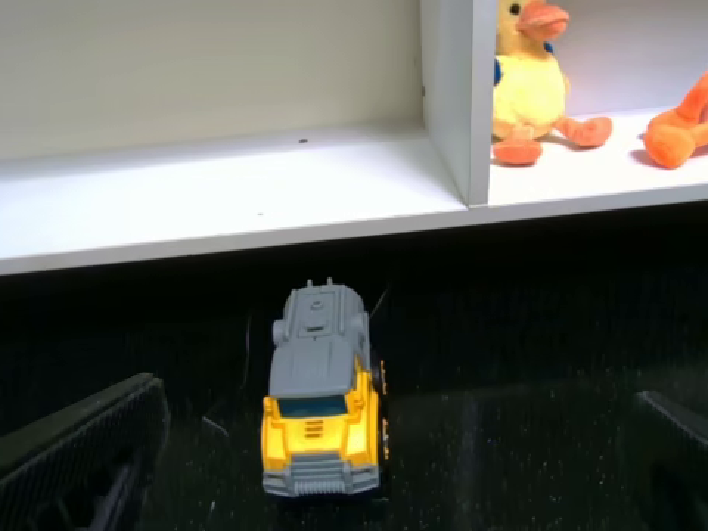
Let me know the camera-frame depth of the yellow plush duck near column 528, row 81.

About 35 cm

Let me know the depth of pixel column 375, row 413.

About 24 cm

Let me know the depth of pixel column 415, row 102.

About 45 cm

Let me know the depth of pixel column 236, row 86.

About 43 cm

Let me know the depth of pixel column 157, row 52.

About 42 cm

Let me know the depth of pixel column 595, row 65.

About 40 cm

